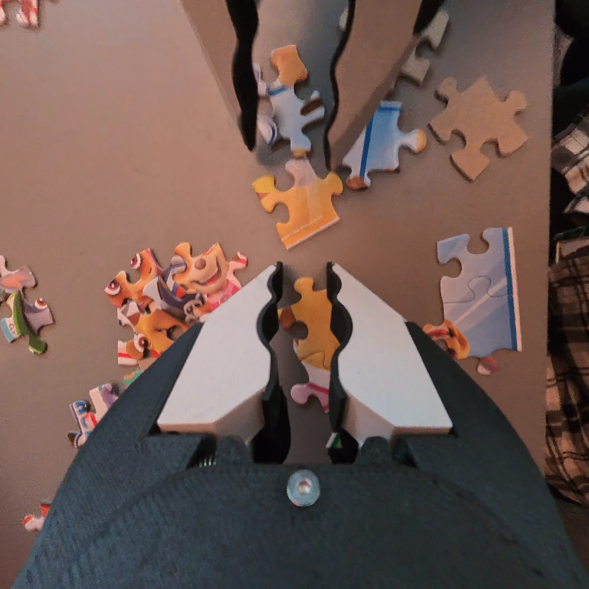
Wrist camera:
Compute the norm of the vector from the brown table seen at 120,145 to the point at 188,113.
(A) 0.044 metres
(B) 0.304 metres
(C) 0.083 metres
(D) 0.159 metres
A
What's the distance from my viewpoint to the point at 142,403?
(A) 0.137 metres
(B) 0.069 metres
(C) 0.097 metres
B
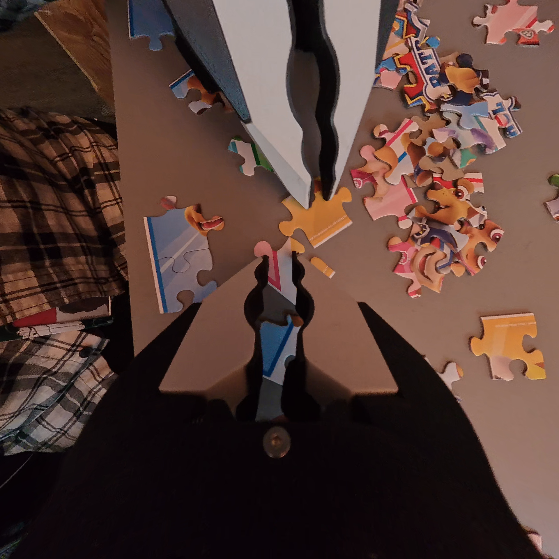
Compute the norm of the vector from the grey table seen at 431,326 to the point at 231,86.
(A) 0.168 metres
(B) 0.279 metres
A
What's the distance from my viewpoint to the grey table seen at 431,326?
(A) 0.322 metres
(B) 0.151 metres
B
